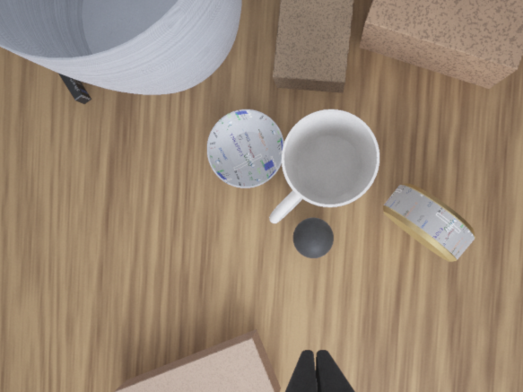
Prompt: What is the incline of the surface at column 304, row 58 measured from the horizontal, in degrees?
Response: Approx. 0°.

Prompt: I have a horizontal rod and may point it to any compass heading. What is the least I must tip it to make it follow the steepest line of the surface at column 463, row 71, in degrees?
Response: Approx. 90°.

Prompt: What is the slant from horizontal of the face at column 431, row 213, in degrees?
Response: Approx. 16°.

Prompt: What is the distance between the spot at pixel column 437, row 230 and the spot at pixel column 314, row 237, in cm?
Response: Approx. 12 cm.

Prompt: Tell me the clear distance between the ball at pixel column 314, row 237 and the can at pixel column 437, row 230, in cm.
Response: Approx. 5 cm.

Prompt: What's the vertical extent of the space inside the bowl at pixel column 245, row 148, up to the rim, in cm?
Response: Approx. 2 cm.

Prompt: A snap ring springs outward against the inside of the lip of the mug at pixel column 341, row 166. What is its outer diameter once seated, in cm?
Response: Approx. 8 cm.

